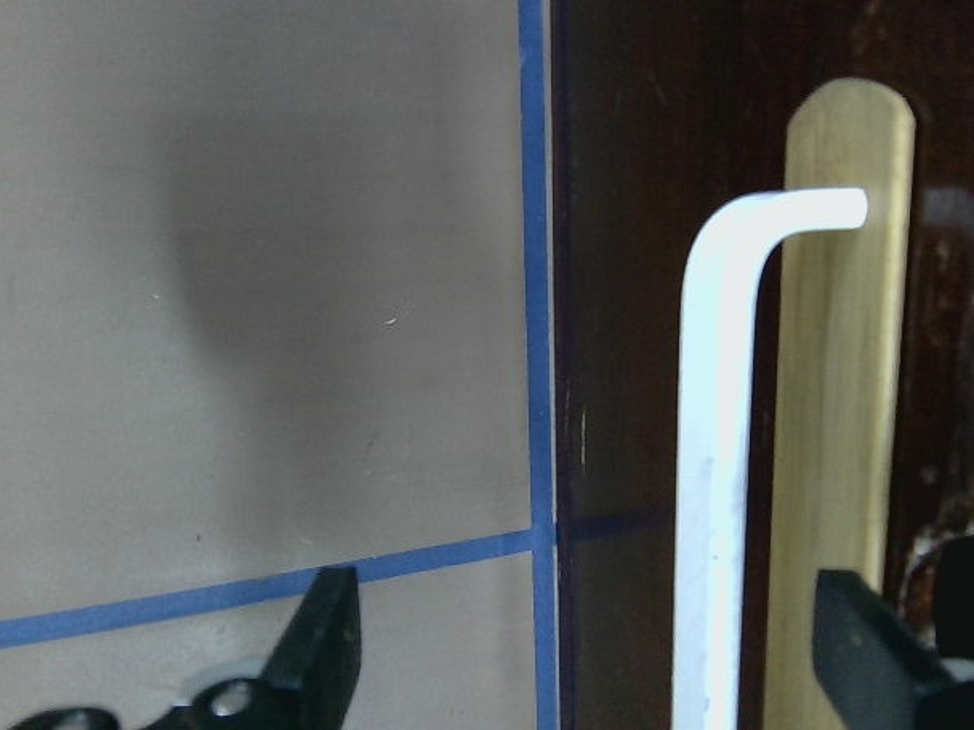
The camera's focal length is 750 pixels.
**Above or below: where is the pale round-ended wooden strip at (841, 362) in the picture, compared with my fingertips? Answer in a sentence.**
The pale round-ended wooden strip at (841, 362) appears above the fingertips in the picture.

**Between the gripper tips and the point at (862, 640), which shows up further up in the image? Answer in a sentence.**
The gripper tips are further up in the image.

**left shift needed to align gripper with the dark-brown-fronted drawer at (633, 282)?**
no

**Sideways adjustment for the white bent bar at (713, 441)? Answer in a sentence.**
The left-right offset of the white bent bar at (713, 441) with respect to the end effector is 2.4 cm to the right.

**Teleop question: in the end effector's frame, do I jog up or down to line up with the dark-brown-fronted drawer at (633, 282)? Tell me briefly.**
It's up in the gripper's frame.

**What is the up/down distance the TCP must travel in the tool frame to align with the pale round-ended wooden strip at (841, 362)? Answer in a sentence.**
To line the gripper up with the pale round-ended wooden strip at (841, 362) in its own frame, it must move 3.8 cm up.

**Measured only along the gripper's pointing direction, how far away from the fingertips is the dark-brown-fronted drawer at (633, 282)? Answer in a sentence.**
In the gripper's forward direction, the gap from the tips to the dark-brown-fronted drawer at (633, 282) measures 8.9 cm.

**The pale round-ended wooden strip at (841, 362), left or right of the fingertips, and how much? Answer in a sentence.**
Lining my fingers up with the pale round-ended wooden strip at (841, 362) takes a sideways move of 5.0 cm to the right.

